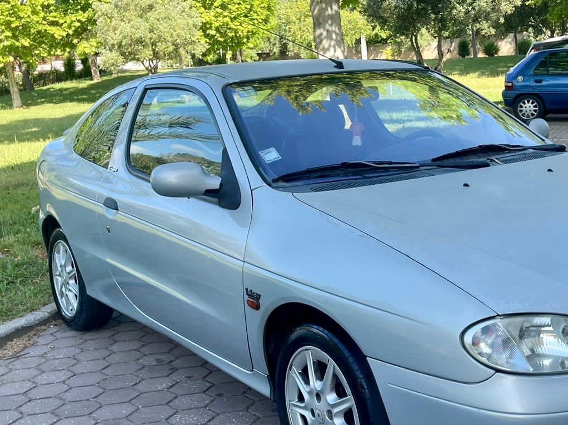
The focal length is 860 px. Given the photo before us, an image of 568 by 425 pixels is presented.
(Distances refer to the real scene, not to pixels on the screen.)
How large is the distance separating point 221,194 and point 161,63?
48882 millimetres

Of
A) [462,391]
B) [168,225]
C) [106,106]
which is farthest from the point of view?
[106,106]

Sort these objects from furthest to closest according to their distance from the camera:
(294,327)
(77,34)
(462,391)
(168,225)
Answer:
(77,34) > (168,225) > (294,327) > (462,391)

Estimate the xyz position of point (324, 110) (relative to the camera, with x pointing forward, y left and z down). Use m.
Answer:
(4.08, -0.19, -0.49)

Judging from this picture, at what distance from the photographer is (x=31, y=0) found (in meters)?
39.8

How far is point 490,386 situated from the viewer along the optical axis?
258 cm

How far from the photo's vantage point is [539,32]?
4129cm

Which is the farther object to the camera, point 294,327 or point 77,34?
point 77,34

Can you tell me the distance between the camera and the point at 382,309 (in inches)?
112

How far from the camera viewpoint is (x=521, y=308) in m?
2.63

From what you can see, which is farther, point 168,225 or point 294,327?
point 168,225

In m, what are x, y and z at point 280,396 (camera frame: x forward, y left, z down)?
(3.46, 0.01, 0.75)

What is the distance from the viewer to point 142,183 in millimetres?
4444

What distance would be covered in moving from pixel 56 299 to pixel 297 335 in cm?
310

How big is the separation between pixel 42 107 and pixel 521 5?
71.2ft

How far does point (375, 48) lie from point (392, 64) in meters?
60.6

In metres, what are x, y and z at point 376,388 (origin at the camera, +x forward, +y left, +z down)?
(2.91, -0.32, 0.61)

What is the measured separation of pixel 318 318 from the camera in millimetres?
3161

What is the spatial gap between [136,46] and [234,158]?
43.7 m

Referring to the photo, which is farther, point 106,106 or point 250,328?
point 106,106

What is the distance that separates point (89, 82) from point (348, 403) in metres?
54.6

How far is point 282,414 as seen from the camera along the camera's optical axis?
11.4ft

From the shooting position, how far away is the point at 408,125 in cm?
414
